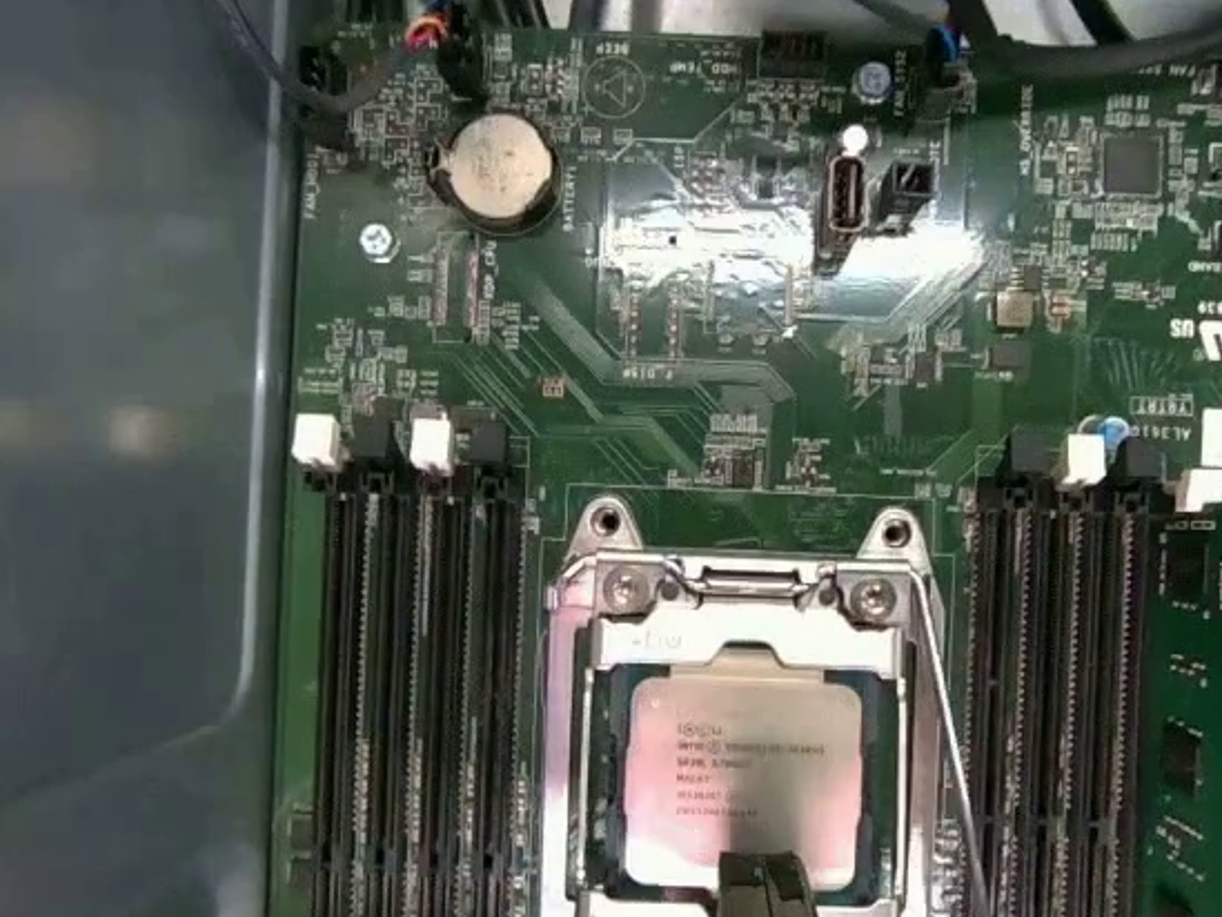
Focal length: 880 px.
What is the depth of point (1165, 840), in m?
0.158
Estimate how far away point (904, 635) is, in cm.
16.7
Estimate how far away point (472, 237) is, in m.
0.171
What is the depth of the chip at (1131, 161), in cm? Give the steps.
True size ≈ 1.2 cm
Opposite edges: (1131, 134), (1131, 194)
Size in the image = 194 - 134 = 60 px
Distance from the camera = focal length · true size / size in the image = 880 · 1.2 / 60 = 17.6 cm
